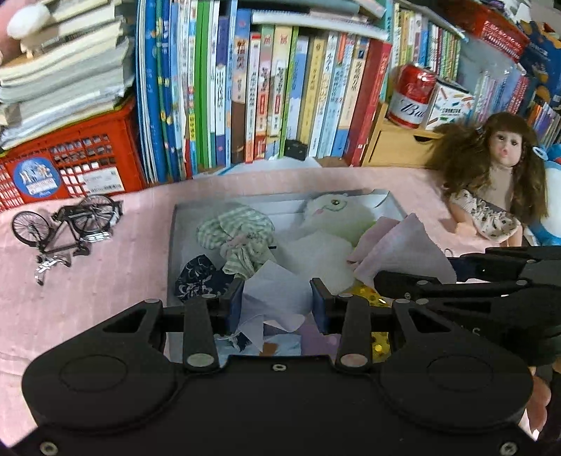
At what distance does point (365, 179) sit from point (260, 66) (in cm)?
25.1

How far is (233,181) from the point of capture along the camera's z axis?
393 mm

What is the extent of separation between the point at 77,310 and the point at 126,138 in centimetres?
21.7

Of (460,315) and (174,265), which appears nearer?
(460,315)

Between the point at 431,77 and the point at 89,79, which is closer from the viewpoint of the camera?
the point at 89,79

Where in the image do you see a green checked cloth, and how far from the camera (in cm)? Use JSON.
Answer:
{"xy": [235, 231], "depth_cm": 23.7}

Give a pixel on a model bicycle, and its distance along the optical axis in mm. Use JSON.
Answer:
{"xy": [66, 224], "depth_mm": 278}

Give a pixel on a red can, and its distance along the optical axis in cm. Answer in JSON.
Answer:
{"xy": [414, 94], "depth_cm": 35.3}

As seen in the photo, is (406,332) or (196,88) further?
(196,88)

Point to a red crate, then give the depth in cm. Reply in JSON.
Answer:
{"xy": [70, 164], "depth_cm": 27.7}

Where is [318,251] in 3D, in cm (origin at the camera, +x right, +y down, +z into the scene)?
(3.5, 2.8, 23.4)

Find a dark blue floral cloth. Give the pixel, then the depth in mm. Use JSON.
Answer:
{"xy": [196, 276], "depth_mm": 240}

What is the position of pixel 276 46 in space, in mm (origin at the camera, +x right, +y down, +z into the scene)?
(-4, -237, 299)

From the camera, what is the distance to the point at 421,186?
1.437 feet

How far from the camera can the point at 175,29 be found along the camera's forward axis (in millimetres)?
225

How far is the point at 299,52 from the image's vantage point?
0.324 metres

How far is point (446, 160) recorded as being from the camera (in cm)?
42.6

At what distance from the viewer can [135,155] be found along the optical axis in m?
0.311

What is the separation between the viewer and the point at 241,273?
0.737 ft

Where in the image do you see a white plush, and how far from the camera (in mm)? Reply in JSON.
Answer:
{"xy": [333, 218], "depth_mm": 305}

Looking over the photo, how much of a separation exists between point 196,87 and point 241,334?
11.70 inches

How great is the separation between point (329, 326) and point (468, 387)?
0.064m

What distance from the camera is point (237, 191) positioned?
1.234ft
